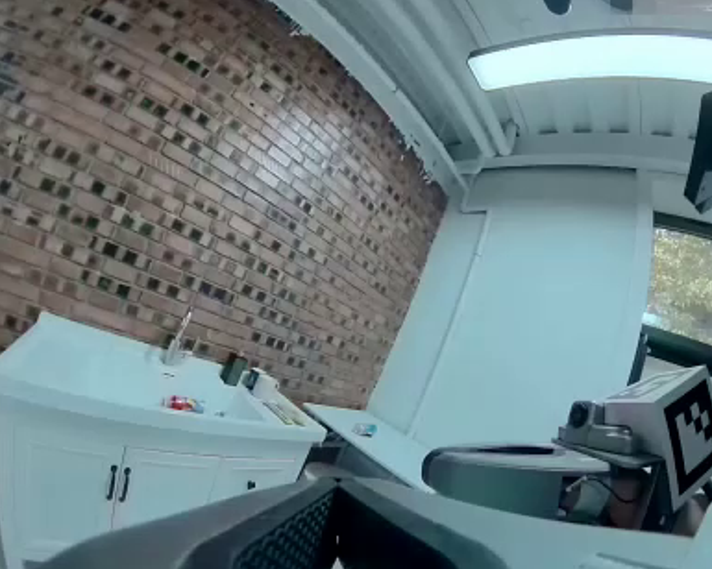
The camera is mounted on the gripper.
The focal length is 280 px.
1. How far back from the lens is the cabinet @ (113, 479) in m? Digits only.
0.46
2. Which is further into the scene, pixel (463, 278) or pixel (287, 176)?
pixel (463, 278)
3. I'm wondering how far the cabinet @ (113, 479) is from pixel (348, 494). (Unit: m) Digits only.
0.84
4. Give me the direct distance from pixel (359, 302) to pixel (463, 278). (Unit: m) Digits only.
0.75
